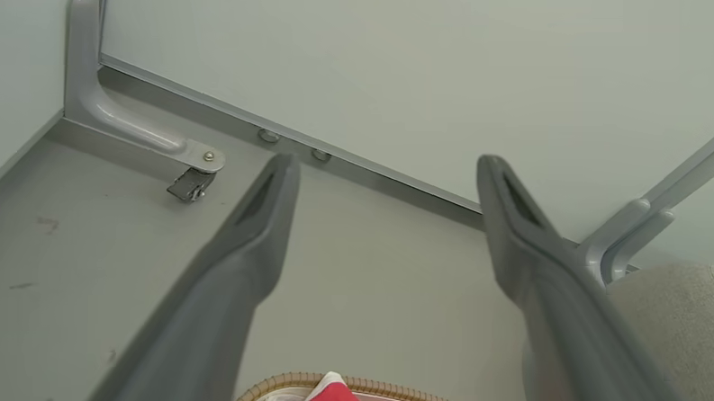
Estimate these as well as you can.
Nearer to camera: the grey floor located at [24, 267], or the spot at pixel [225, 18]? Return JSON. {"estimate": "grey floor located at [24, 267]"}
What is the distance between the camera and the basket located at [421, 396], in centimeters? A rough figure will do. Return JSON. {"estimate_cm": 45}
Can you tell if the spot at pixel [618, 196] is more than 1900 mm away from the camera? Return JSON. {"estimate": false}
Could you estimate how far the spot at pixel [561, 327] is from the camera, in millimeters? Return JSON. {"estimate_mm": 66}
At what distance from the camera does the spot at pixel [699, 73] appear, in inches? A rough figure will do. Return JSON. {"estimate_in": 24}
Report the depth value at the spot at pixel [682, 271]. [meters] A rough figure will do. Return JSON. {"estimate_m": 0.54}
